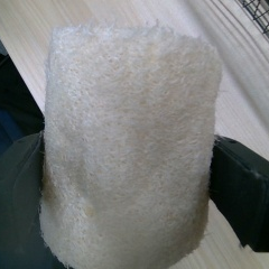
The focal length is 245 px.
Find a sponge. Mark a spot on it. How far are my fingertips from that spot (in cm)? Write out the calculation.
Where the fingertips would meet: pixel (120, 148), depth ≈ 11.2 cm
Sponge: pixel (128, 146), depth ≈ 7.0 cm
Ahead = object depth - fingertip depth = 7.0 - 11.2 = -4.2 cm
Right of the fingertips ≈ -0.1 cm
Down from the fingertips ≈ -0.3 cm
Distance = sqrt(ahead^2 + right^2 + down^2) = sqrt((-4.2)^2 + (-0.1)^2 + (-0.3)^2) = 4.2 cm
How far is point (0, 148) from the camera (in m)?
0.348
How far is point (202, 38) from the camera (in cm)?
20.6
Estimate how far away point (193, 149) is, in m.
0.075
